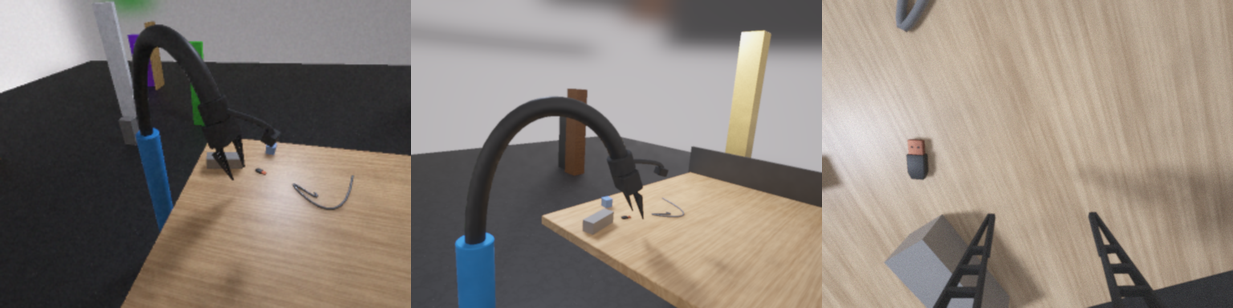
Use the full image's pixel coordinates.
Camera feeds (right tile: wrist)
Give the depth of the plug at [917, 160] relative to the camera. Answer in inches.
6.8 in
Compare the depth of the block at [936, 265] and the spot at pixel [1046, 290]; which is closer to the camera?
the block at [936, 265]
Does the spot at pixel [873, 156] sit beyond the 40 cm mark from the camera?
no
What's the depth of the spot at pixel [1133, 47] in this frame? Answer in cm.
15.5 cm
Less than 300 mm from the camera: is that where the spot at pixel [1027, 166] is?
yes
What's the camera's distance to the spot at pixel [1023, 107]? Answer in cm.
16.8 cm
